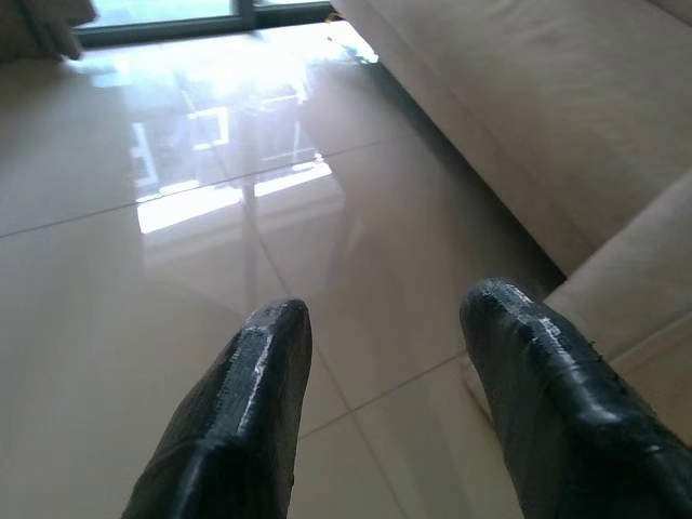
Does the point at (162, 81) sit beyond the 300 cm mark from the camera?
nope
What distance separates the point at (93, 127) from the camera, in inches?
Looks like 37.4 in.
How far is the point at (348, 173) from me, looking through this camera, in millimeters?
About 1031 mm from the camera.
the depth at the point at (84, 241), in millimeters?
About 824 mm from the camera.
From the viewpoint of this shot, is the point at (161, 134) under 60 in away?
yep
